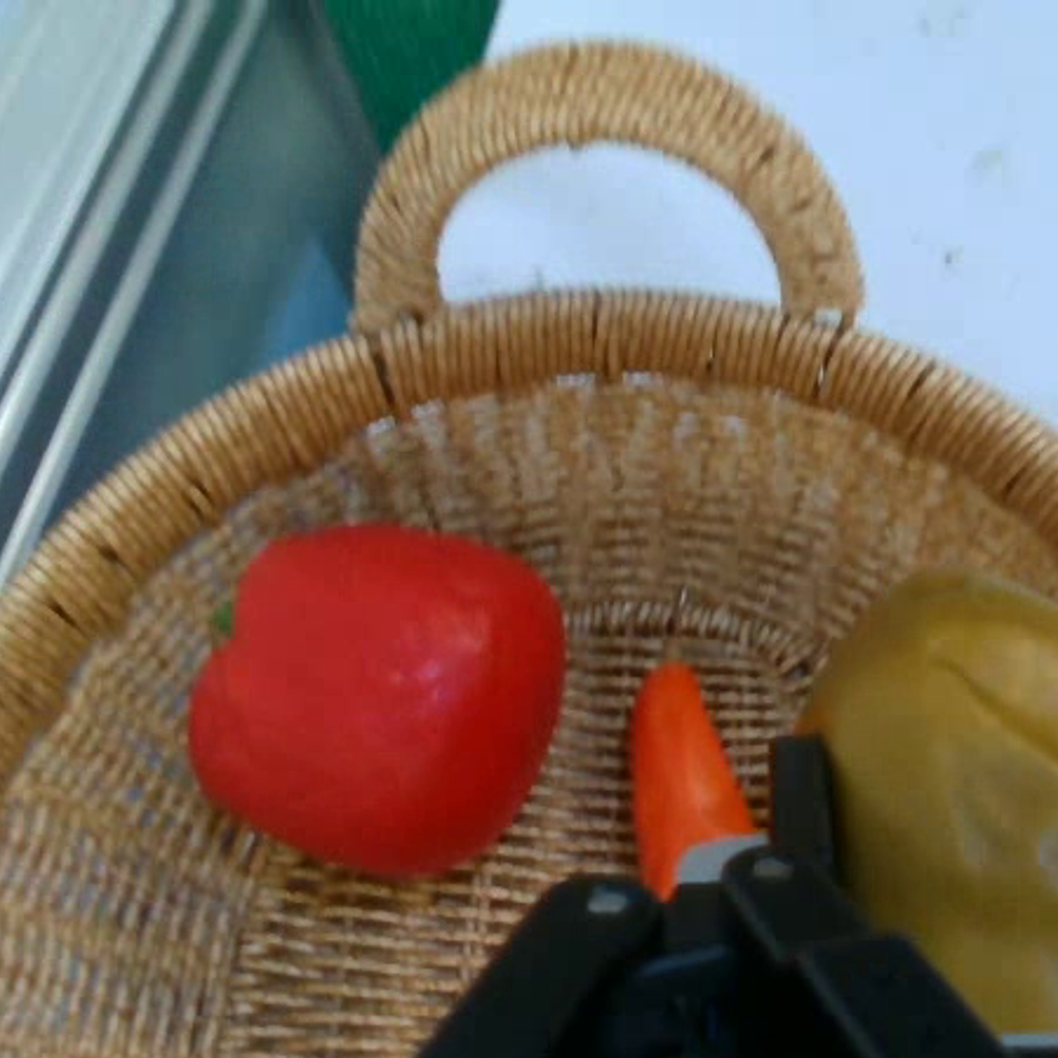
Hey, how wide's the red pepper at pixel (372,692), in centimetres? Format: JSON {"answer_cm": 7.0}
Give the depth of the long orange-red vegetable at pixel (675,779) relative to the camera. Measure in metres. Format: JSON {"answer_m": 0.304}
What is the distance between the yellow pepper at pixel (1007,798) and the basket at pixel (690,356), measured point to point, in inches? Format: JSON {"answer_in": 6.9}
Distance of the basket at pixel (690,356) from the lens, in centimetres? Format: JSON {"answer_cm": 31.8}
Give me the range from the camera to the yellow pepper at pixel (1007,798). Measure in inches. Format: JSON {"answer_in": 6.6}
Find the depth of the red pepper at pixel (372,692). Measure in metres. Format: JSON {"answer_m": 0.278}
